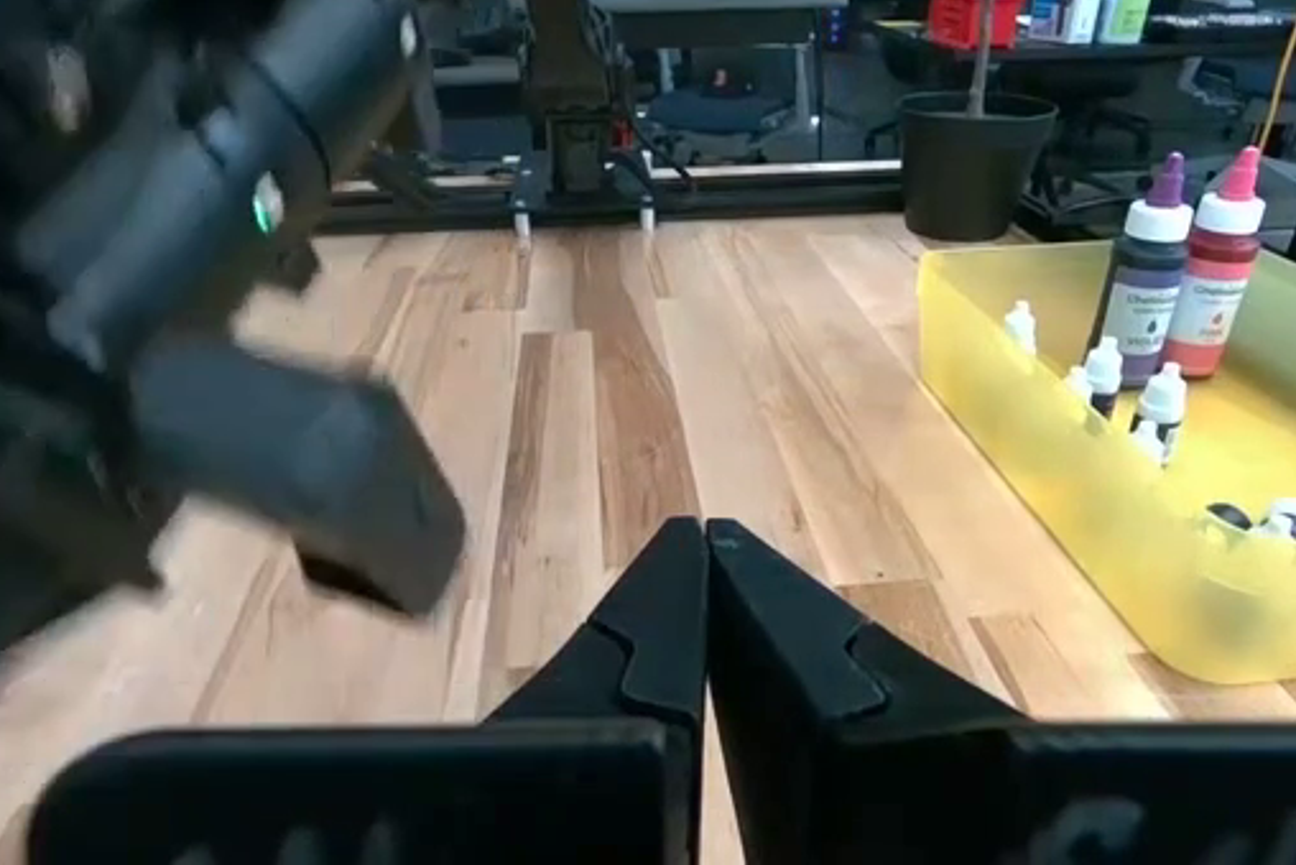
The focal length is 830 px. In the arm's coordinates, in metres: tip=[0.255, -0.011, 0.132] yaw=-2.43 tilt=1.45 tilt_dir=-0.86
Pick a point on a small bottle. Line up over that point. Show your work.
Small bottle: pixel (1164, 391)
Spot straight below the gripper: below the picture
Gap right in the picture ≈ 0.225 m
Gap up in the picture ≈ 0.241 m
Picture right, in the arm's axes = (cos(yaw), sin(yaw)) = (cos(-2.43), sin(-2.43)) = (-0.757, -0.653)
Picture up, in the arm's axes = (-sin(yaw), cos(yaw)) = (0.653, -0.757)
Move = gap right * picture right + gap up * picture up = 0.225 * (-0.757, -0.653) + 0.241 * (0.653, -0.757) = (-0.013, -0.329) m
New position = tip + move = (0.255, -0.011) + (-0.013, -0.329) = (0.242, -0.340) m
Length of the move = sqrt((-0.013)^2 + (-0.329)^2) = 0.329 m
Lined up already (within 0.02 m)? 0.329 >= 0.02, so no
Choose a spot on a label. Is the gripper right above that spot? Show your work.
Label: pixel (1210, 294)
Spot straight below the gripper: below the picture
Gap right in the picture ≈ 0.290 m
Gap up in the picture ≈ 0.318 m
Picture right, in the arm's axes = (cos(yaw), sin(yaw)) = (cos(-2.43), sin(-2.43)) = (-0.757, -0.653)
Picture up, in the arm's axes = (-sin(yaw), cos(yaw)) = (0.653, -0.757)
Move = gap right * picture right + gap up * picture up = 0.290 * (-0.757, -0.653) + 0.318 * (0.653, -0.757) = (-0.012, -0.430) m
New position = tip + move = (0.255, -0.011) + (-0.012, -0.430) = (0.243, -0.441) m
Length of the move = sqrt((-0.012)^2 + (-0.430)^2) = 0.430 m
Lined up (within 0.02 m)? 0.430 >= 0.02, so no
